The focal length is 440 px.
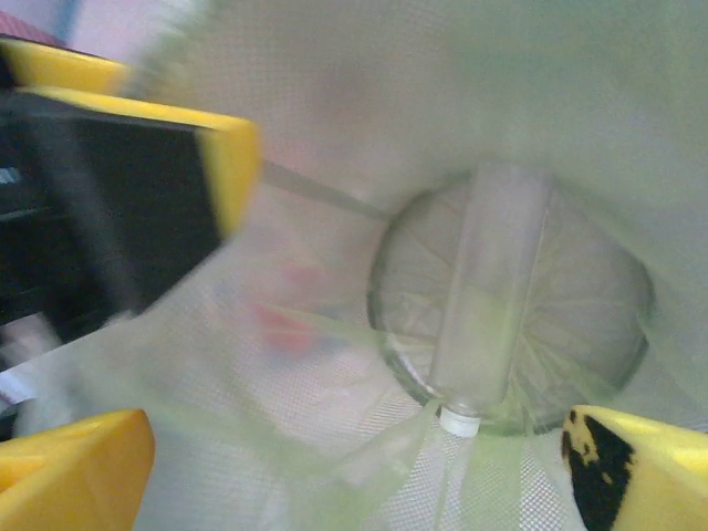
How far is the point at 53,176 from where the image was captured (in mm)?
99

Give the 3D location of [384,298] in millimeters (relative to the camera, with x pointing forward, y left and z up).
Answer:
(394, -32, -28)

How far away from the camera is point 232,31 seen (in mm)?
146

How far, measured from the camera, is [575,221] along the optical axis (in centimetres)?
33.7

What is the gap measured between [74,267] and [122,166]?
3.1cm

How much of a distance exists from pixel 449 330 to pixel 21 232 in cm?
32.4

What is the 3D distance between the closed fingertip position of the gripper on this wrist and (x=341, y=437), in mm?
341

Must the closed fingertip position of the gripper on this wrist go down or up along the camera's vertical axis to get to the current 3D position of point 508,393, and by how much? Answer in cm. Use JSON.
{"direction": "down", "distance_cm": 6.9}

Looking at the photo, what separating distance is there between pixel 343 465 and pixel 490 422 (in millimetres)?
143

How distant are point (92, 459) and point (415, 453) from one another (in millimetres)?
354

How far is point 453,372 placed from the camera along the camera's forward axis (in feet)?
1.22

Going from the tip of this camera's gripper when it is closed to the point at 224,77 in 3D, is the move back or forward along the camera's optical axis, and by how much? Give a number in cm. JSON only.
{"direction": "forward", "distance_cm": 6.3}

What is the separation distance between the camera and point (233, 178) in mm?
126

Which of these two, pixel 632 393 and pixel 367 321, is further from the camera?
pixel 367 321

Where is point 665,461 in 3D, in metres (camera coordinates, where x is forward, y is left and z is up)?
(0.065, -0.048, -0.030)

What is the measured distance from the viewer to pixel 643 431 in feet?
0.25

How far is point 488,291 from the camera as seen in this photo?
1.187ft

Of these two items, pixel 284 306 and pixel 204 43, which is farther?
pixel 284 306

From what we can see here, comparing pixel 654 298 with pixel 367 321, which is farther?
pixel 367 321

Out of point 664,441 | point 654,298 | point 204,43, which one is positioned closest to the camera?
point 664,441

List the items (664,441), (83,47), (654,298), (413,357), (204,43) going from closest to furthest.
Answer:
1. (664,441)
2. (204,43)
3. (654,298)
4. (413,357)
5. (83,47)

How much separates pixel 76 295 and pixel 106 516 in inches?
2.41

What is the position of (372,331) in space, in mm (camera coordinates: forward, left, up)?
(398, -21, -59)

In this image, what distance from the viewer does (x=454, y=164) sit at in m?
0.36

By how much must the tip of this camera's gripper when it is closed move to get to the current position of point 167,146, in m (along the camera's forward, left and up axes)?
(0.016, 0.047, 0.065)

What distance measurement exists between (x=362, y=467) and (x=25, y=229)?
0.37 meters

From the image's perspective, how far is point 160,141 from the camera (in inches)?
4.20
